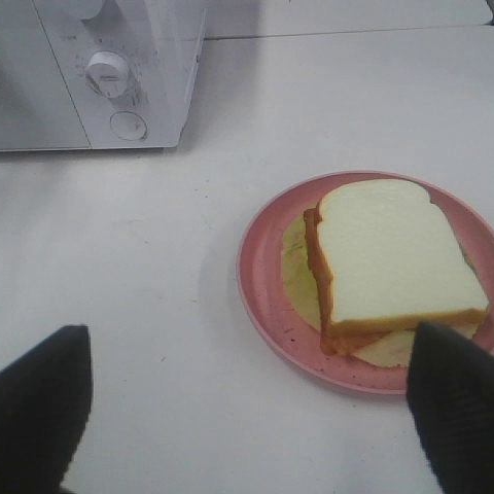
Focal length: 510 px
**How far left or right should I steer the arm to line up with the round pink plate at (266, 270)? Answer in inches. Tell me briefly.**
0.8 inches to the right, approximately.

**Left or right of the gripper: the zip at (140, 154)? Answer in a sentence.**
No zip in view, so I can't say.

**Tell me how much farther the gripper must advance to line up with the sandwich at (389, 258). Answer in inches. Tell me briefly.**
9.4 inches in the pointing direction.

